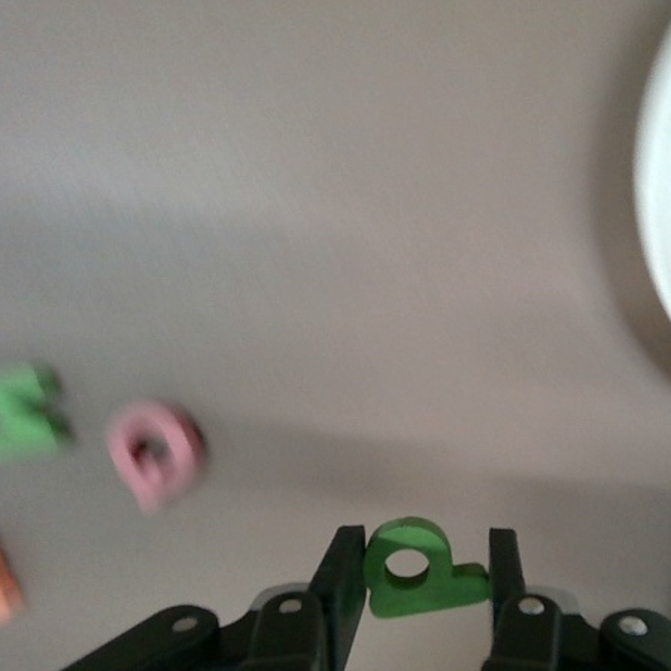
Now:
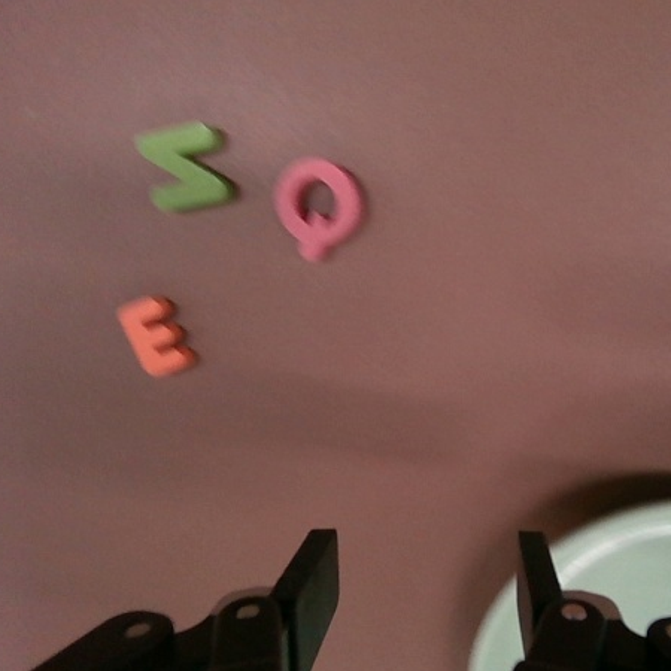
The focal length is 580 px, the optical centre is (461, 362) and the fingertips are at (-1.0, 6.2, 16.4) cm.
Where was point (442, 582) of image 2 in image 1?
out of view
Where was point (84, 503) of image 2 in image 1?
out of view
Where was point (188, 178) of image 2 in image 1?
[17, 417]
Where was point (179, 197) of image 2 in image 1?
[9, 439]
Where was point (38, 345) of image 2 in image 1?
out of view
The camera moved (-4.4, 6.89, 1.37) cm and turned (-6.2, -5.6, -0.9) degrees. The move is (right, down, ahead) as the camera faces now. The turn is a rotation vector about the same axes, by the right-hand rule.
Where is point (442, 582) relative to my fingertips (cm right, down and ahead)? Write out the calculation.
Match in image 1: out of view, so can't triangulate
Depth ≈ 27.6 cm
Right of the camera = (x - centre x) * depth / focal length = (442 - 461) * 27.6 / 580 = -0.9 cm
Down from the camera = (y - centre y) * depth / focal length = (582 - 362) * 27.6 / 580 = 10.5 cm
From the fingertips = (right, down, depth) - fingertips = (-0.9, 10.5, 27.6) - (-1.0, 6.2, 16.4) = (0.1, 4.3, 11.2) cm
If I closed now, would that point be between the fingertips? no
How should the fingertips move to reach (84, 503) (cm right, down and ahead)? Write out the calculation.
Match in image 1: out of view, so can't triangulate
Depth ≈ 28.7 cm
Right of the camera ≈ -18.9 cm
Down from the camera ≈ 7.0 cm
From the fingertips = (right, down, depth) - fingertips = (-18.9, 7.0, 28.7) - (-1.0, 6.2, 16.4) = (-17.9, 0.8, 12.3) cm
If I closed now, would that point be between the fingertips? no
